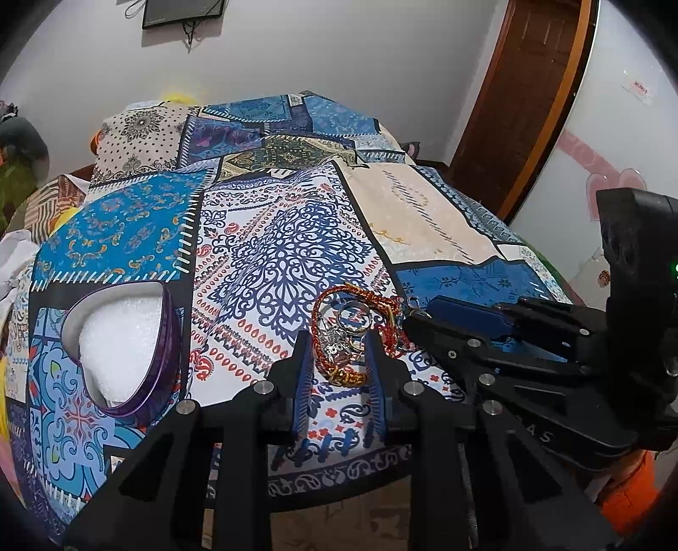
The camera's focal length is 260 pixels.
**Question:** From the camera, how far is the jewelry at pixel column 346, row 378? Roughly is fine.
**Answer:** 5 inches

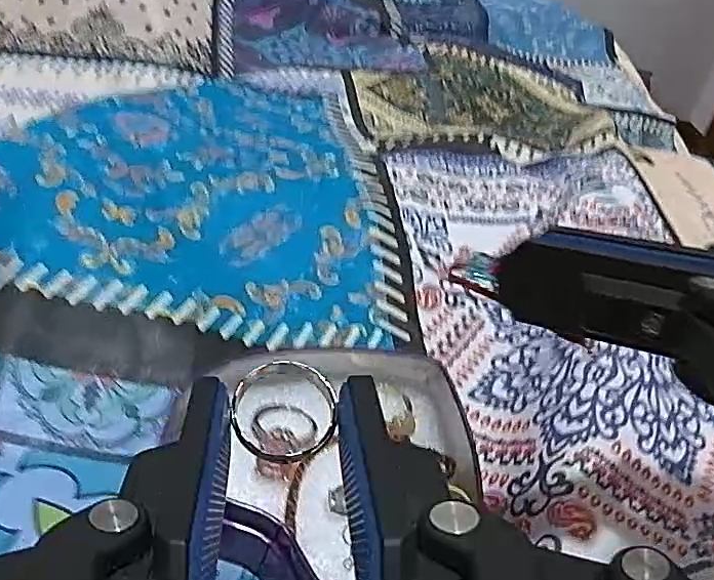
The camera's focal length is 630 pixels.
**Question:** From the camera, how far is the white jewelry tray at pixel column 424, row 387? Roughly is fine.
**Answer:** 9 inches

